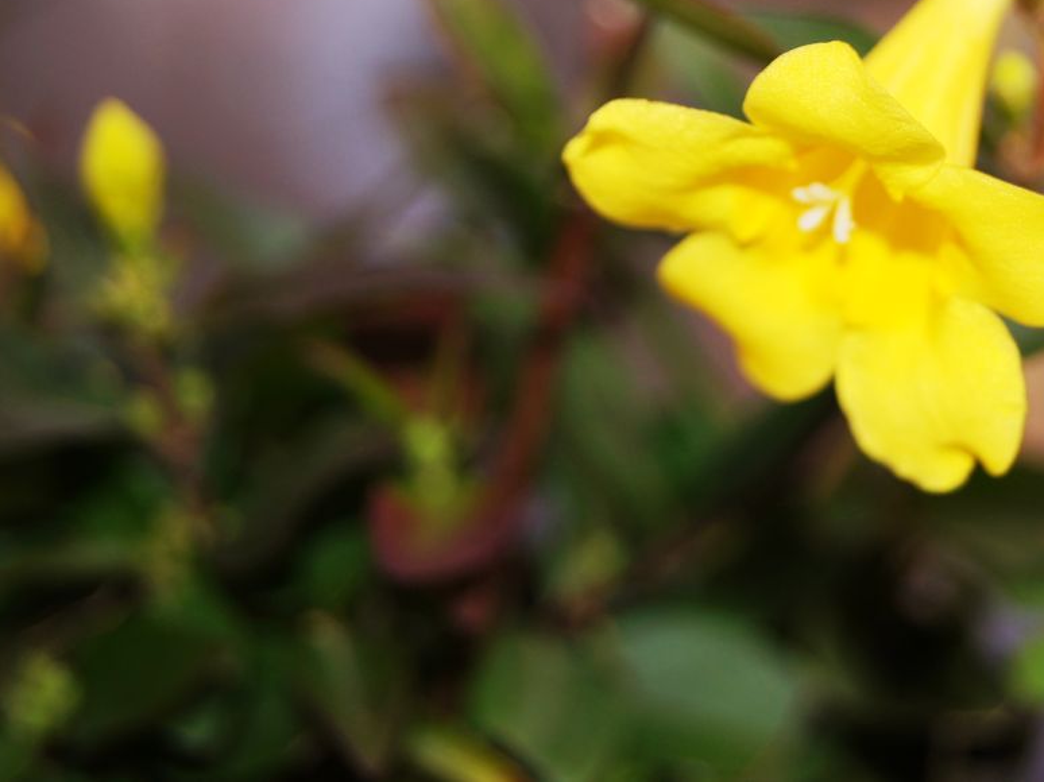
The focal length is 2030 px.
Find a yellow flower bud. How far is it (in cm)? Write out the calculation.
Position in the image: (123, 171)
Edges: (108, 97), (138, 244)
Apparent size = √((138 − 108)² + (244 − 97)²) = 150 px
Physical size ≈ 1.0 cm
Depth = focal length × physical size / apparent size = 2030 × 1.0 / 150 = 13.5 cm
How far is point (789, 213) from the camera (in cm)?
12.7
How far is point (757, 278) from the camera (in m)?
0.124
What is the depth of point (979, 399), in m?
0.112
